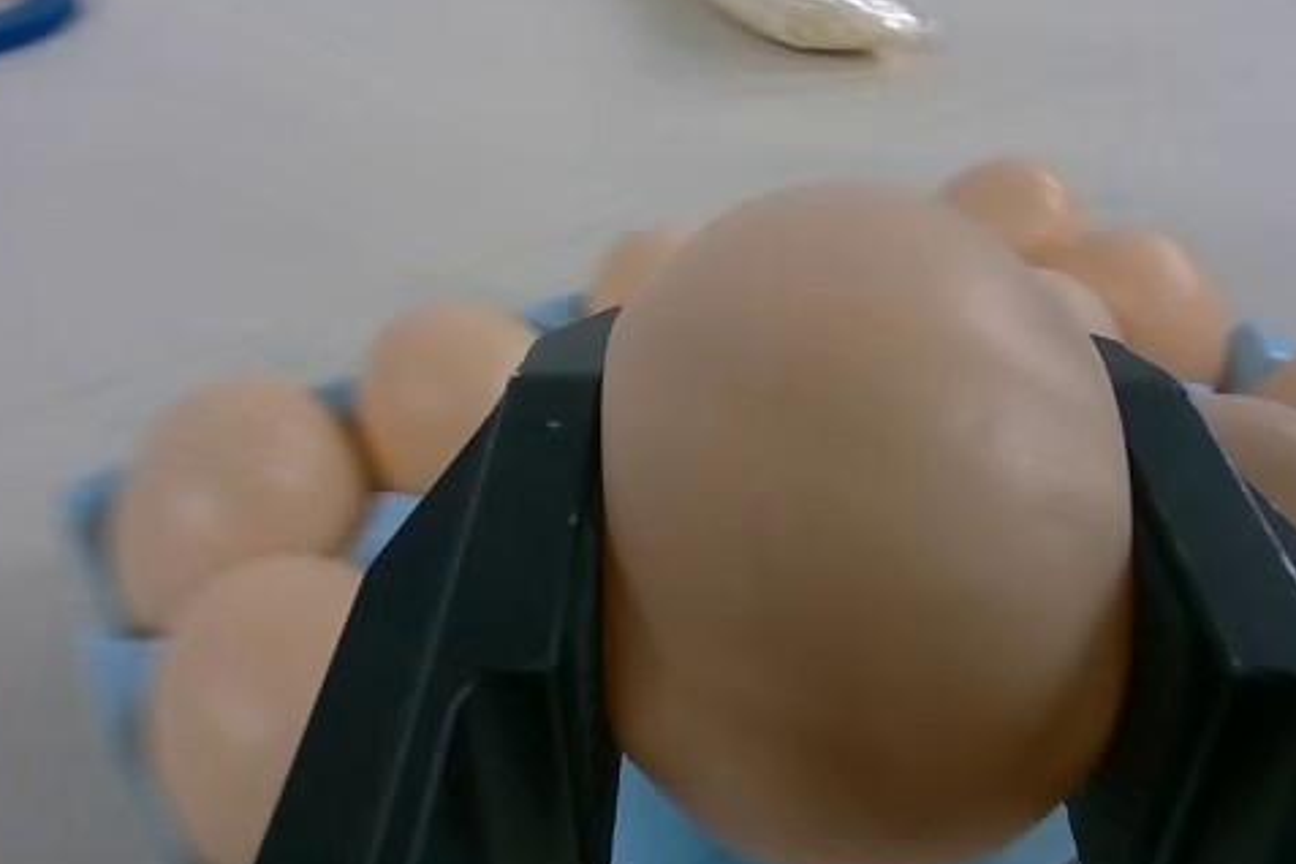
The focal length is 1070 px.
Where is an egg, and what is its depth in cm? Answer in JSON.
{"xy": [865, 465], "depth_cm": 6.3}
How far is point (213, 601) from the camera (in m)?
0.15
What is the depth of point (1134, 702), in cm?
6.6
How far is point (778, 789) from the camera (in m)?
0.06
